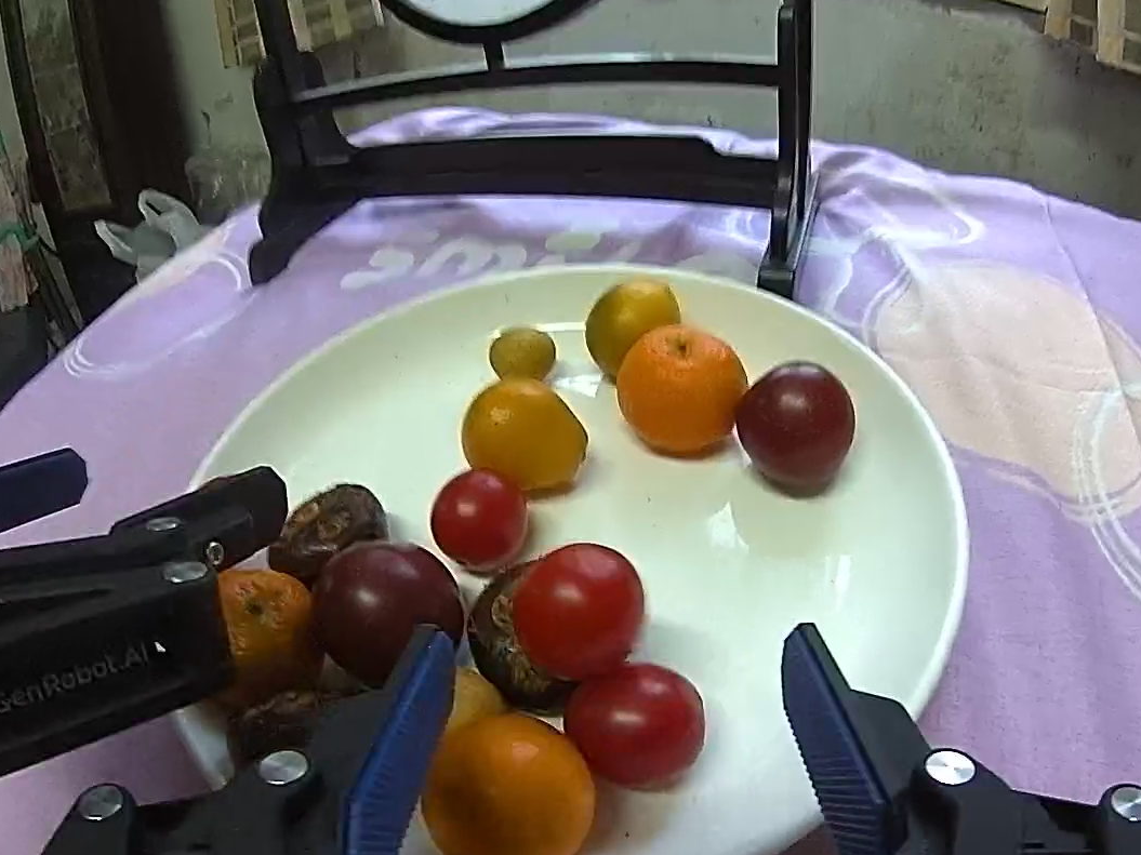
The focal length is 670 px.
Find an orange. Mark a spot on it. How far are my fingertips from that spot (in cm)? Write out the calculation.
Where the fingertips would meet: at (624, 652), depth: about 12.9 cm
Orange: at (679, 383), depth: about 21.8 cm
Ahead = object depth - fingertip depth = 21.8 - 12.9 = 8.9 cm
Right of the fingertips: about 1.9 cm
Down from the fingertips: about -6.5 cm
Straight-line distance = sqrt(ahead^2 + right^2 + down^2) = sqrt(8.9^2 + 1.9^2 + (-6.5)^2) = 11.2 cm
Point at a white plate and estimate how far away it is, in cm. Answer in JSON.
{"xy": [733, 559], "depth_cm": 20.4}
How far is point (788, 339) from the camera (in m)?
0.247
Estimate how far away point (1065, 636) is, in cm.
17.0
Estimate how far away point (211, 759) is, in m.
0.132
